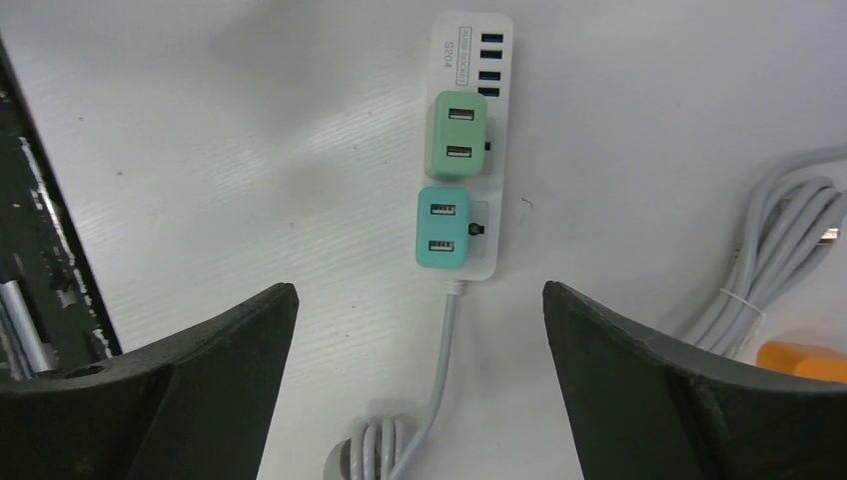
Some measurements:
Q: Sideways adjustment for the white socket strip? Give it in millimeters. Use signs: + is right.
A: 22
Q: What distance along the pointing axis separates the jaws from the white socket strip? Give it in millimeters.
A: 165
